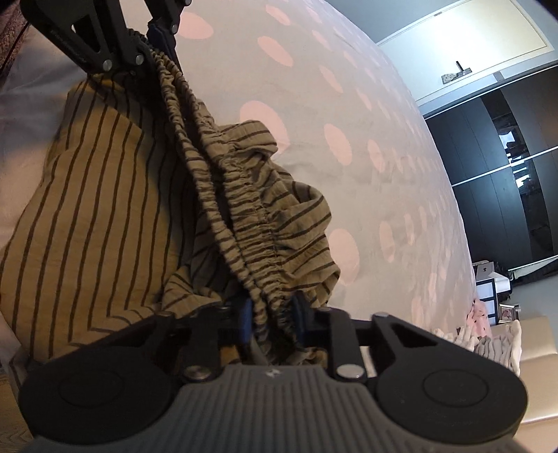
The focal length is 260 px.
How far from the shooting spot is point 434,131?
6.266ft

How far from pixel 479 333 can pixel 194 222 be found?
1.099 meters

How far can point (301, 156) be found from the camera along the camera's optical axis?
29.1 cm

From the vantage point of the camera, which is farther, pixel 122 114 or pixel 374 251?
pixel 374 251

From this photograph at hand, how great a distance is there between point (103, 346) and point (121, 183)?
0.113 metres

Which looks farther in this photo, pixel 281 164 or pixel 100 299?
pixel 281 164

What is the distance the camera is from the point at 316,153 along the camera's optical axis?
315mm

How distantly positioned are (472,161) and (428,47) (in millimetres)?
1136

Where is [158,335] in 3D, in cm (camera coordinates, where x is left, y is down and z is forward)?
(3.5, 3.0, 6.8)

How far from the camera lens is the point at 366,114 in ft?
1.653

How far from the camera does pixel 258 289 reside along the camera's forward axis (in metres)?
0.124

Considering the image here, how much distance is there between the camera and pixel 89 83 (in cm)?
12.8

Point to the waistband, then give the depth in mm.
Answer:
(243, 223), 132 mm

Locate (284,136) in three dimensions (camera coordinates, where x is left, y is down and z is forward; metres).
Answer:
(-0.009, -0.110, 0.280)

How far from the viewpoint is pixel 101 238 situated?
4.69 inches

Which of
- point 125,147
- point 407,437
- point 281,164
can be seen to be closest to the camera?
point 407,437

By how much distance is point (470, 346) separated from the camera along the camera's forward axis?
0.311 meters

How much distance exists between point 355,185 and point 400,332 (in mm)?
321
